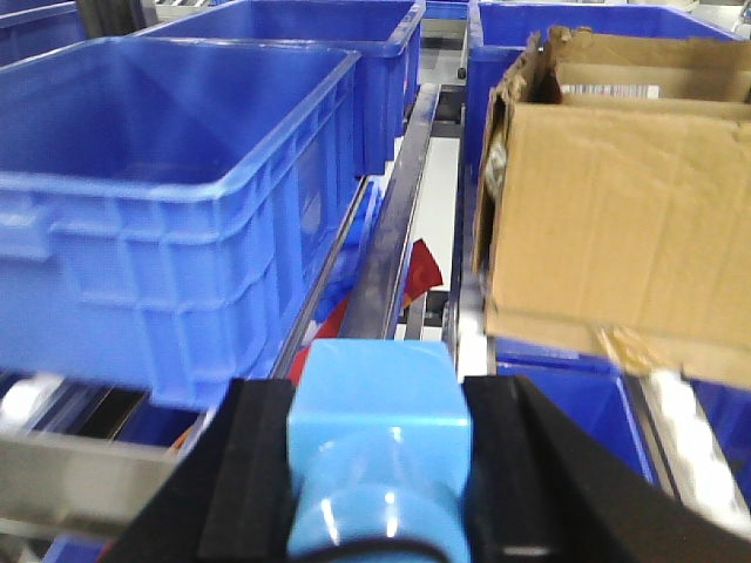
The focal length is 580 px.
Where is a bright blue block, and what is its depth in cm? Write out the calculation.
Location: (379, 409)
Endpoints: (286, 449), (469, 451)
Size in the image = √((469 − 286)² + (451 − 449)²) = 183 px
Actual size ≈ 2.9 cm
Depth = focal length × actual size / size in the image = 580 × 2.9 / 183 = 9.2 cm
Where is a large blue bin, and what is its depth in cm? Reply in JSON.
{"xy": [176, 198], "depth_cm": 31.9}
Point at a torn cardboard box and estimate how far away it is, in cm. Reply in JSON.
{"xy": [609, 198], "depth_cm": 40.6}
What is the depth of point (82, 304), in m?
0.385
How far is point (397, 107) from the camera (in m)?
0.742
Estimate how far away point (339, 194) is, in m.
0.653
